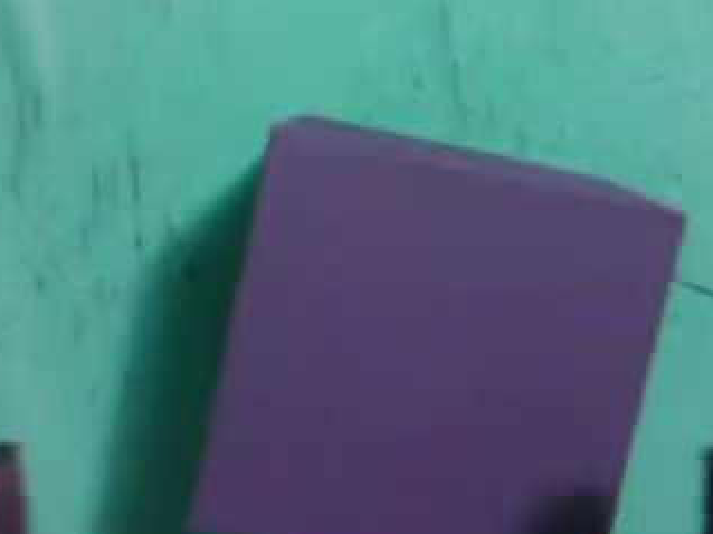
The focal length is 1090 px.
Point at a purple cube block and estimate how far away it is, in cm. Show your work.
Location: (445, 322)
Edge pixels: (233, 320), (638, 407)
Apparent size = sqrt((638 - 233)**2 + (407 - 320)**2) = 414 px
True size ~ 5.3 cm
Depth = focal length * true size / apparent size = 1090 * 5.3 / 414 = 14.0 cm
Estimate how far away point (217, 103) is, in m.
0.19
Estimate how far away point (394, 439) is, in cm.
14.2
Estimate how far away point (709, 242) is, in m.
0.20
